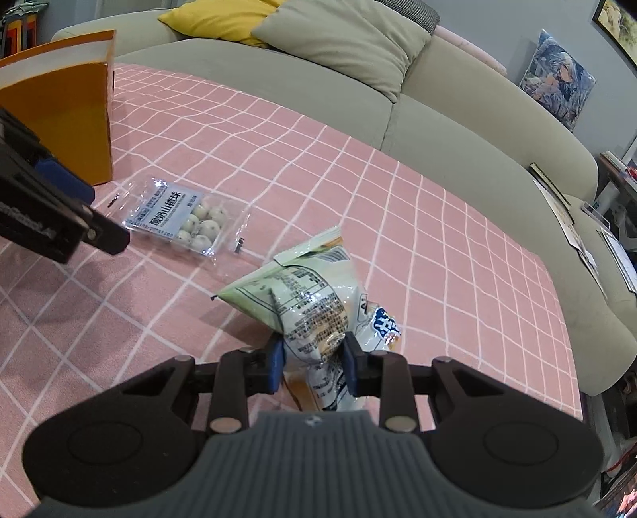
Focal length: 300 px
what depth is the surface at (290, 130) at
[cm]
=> It's roughly 36 centimetres from the lens.
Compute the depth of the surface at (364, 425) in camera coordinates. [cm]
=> It's 6 centimetres away.
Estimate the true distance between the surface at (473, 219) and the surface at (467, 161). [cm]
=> Around 25 centimetres, point to point.
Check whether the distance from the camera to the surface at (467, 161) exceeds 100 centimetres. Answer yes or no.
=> No
